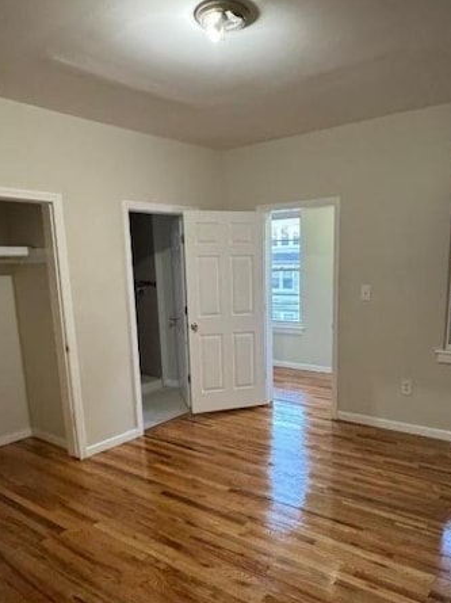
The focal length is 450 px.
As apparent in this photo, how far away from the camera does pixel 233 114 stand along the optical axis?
146 inches

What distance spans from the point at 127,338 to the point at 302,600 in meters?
2.72

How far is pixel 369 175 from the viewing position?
3.96 m

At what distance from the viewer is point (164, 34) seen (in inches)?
96.5

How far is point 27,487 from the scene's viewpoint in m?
3.23

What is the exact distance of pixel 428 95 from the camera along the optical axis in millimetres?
3330

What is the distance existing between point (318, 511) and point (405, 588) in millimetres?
760

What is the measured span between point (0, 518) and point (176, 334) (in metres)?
3.08

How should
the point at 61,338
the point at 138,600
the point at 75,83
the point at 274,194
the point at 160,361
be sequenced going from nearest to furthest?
the point at 138,600
the point at 75,83
the point at 61,338
the point at 274,194
the point at 160,361

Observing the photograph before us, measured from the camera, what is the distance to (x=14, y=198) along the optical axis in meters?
3.37

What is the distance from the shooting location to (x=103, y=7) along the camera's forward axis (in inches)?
87.5

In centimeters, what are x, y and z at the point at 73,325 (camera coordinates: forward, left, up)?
(368, 120, -23)

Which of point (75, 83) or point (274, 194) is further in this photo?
point (274, 194)

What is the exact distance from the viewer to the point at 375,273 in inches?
156

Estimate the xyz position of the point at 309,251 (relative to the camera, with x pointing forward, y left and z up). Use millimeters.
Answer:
(6250, -1184, 628)

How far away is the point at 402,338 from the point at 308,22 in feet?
8.30

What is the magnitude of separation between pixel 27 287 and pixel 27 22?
2283 millimetres

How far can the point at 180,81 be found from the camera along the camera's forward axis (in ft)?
10.0

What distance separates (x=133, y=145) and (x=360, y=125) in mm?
1944

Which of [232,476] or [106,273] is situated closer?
[232,476]

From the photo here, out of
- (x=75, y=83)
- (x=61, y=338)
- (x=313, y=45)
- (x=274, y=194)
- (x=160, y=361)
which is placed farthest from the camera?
(x=160, y=361)

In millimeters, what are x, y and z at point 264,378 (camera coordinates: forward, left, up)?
(4831, -448, -887)

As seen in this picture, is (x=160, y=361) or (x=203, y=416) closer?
(x=203, y=416)
